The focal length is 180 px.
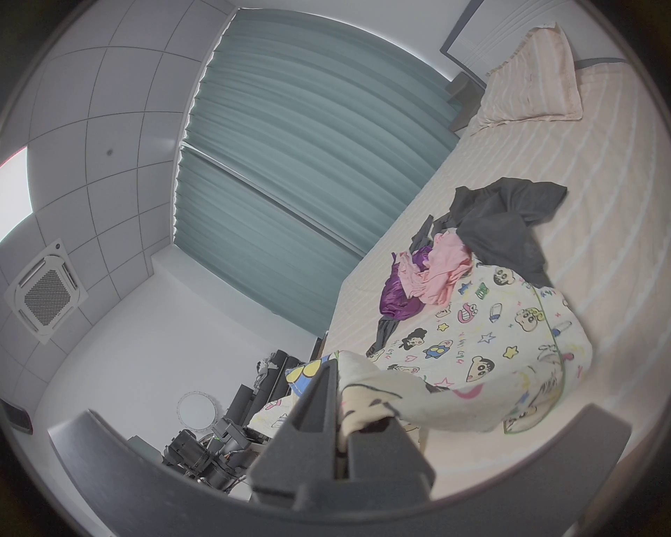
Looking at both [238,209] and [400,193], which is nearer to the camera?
[400,193]

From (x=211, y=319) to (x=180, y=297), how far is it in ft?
2.078

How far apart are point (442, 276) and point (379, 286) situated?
498 millimetres

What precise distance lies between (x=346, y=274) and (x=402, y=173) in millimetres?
1166

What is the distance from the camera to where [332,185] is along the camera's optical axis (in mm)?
1526

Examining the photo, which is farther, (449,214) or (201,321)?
(201,321)

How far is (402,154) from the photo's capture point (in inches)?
50.20

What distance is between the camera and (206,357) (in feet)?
6.402

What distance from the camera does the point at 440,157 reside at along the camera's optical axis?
1.217m

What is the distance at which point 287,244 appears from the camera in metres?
1.959

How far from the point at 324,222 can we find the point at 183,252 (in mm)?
2398

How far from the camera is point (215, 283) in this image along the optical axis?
7.791 feet

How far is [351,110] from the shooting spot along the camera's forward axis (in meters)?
1.161

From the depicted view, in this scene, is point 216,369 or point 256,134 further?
point 216,369

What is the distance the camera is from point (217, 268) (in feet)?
7.811

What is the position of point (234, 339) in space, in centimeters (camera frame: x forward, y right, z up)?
(231.9, -145.6, -102.1)

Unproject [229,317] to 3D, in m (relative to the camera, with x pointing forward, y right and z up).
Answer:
(2.189, -1.428, -0.659)

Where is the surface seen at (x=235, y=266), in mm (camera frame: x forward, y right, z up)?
(2287, -1365, 34)

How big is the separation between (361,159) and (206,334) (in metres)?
2.849

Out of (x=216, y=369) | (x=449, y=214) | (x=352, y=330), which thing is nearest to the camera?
(x=449, y=214)

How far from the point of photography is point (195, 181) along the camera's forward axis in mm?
1714

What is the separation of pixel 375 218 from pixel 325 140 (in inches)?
31.92

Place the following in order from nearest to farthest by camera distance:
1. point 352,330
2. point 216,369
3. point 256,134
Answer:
point 352,330 → point 256,134 → point 216,369
